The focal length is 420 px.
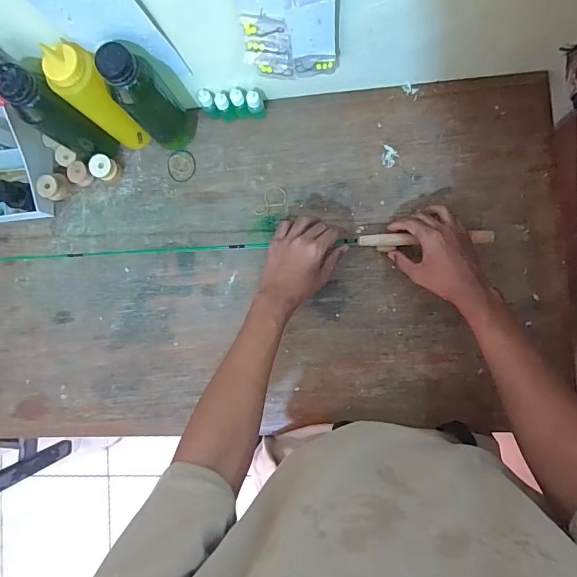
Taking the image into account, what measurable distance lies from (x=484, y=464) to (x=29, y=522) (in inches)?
65.82

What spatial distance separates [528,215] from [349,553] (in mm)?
506

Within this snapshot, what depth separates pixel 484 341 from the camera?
45.5cm

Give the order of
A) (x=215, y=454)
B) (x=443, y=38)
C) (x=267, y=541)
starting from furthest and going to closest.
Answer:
(x=443, y=38) → (x=215, y=454) → (x=267, y=541)

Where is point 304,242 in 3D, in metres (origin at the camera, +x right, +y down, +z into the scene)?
(0.020, -0.055, 0.505)

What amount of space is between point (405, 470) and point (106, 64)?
51.5cm

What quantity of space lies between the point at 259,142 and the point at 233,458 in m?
0.447

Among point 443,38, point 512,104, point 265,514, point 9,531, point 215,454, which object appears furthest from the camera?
point 9,531

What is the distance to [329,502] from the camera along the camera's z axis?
0.994ft

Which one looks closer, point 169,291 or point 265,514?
point 265,514

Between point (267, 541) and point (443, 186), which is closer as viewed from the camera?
point (267, 541)

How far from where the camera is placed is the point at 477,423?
22.15 inches

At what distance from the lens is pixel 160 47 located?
0.501 m

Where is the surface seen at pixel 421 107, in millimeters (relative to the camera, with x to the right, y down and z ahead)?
(192, -261, 603)

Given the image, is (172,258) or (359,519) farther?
(172,258)

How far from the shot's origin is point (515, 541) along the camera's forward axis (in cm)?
26.8

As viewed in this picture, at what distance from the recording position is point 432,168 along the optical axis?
59.7cm

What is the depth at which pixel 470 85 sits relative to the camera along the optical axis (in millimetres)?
601

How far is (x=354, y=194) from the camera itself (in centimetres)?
60.9

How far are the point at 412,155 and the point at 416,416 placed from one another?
36.9cm

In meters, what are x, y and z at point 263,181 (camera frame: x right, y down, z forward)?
(-0.037, -0.161, 0.627)

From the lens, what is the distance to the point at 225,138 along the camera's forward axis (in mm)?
637

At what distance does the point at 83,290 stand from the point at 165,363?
176 mm
